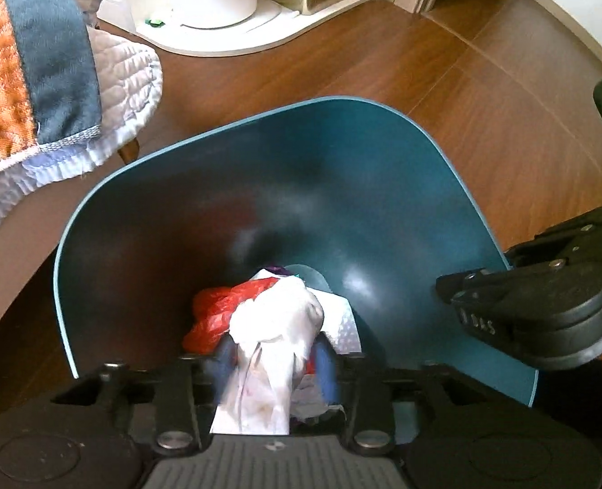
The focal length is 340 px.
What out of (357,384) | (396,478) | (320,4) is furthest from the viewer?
(320,4)

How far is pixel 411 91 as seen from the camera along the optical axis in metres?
0.579

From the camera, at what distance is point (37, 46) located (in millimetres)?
122

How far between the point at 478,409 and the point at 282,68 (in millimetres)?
617

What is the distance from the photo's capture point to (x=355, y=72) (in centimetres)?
57.6

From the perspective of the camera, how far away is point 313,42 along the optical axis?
0.594 metres

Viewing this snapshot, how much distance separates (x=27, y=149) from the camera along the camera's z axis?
145 millimetres

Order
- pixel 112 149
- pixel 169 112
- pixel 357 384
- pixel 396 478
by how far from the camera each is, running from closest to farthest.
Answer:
1. pixel 396 478
2. pixel 357 384
3. pixel 112 149
4. pixel 169 112

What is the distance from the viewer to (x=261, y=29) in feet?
1.879

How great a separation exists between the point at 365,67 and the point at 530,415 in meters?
0.658

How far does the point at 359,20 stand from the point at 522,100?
44.0 centimetres

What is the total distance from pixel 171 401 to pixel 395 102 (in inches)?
24.10

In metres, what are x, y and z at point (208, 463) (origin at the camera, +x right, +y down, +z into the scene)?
(-0.016, 0.040, 0.050)

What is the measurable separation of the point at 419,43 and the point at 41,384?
3.212ft

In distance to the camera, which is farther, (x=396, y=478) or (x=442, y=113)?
(x=442, y=113)

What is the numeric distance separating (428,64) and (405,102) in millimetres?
165

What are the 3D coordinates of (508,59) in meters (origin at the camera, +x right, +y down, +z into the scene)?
(0.594, -0.524, 0.706)

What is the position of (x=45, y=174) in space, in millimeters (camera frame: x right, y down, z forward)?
(-172, -51, 176)

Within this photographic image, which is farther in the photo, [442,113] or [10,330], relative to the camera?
[442,113]

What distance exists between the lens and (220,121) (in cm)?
50.4

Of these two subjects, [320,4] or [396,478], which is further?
[320,4]

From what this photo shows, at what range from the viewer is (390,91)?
1.873ft

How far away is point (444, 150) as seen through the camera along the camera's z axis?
0.540m
